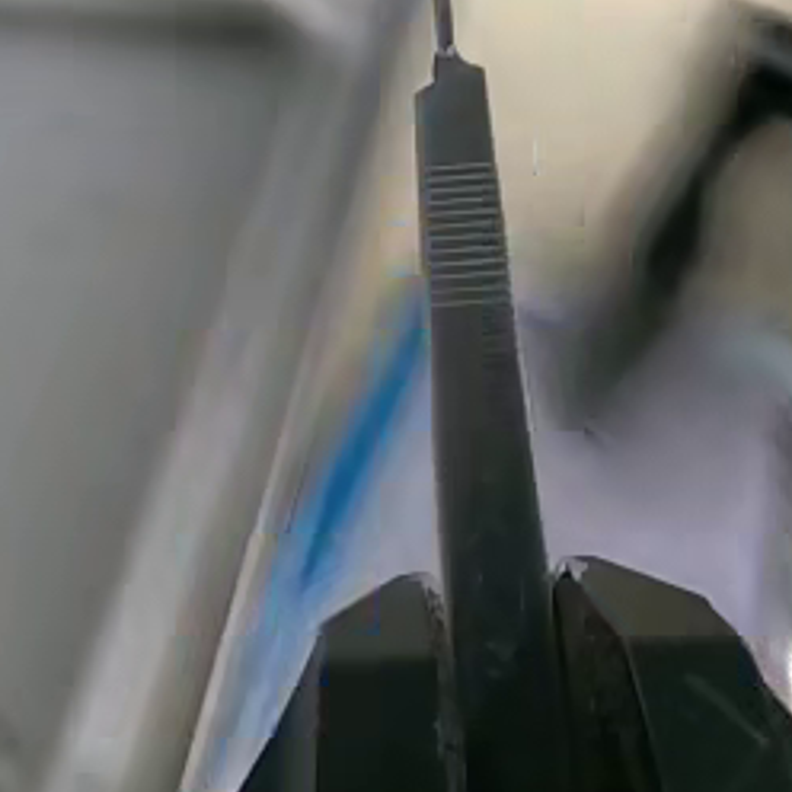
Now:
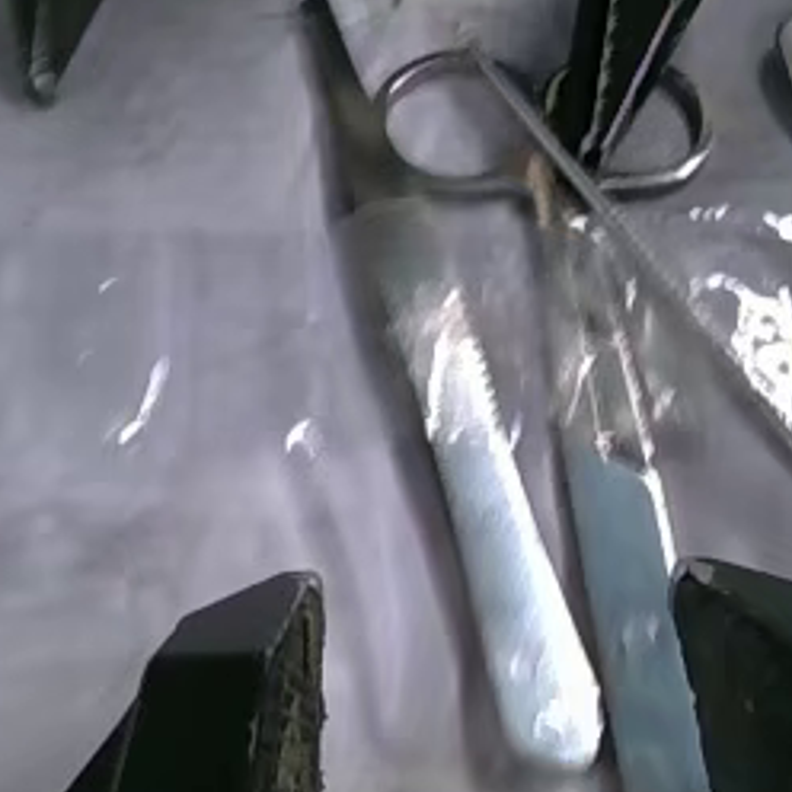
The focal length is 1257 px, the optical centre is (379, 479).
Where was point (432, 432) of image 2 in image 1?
out of view
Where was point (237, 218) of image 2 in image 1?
[694, 566]
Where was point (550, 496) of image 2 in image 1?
out of view
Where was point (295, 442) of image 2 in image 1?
hidden
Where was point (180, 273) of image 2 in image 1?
hidden
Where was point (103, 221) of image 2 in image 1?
[599, 535]
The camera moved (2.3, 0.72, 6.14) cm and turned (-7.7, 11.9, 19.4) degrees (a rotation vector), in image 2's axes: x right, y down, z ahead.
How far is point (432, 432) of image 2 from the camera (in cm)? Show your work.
In image 1: out of view, so can't triangulate
Depth by eye ≈ 13.4 cm
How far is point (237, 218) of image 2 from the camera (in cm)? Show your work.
In image 1: (694, 566)
Lens distortion: small
Without the rotation = (694, 566) rotated by (7.7, -11.9, -19.4) degrees = (414, 336)
Parallax in x = 414 - 237 = 177 px
Pixels from centre = 414 - 379 = 35 px
Depth = (focal length · move right - pixels from centre · move ahead) / parallax = (1257 · 2.3 - 35 · 6.14) / 177 = (2891.1 - 214.9) / 177 = 2676.2 / 177 = 15.1 cm
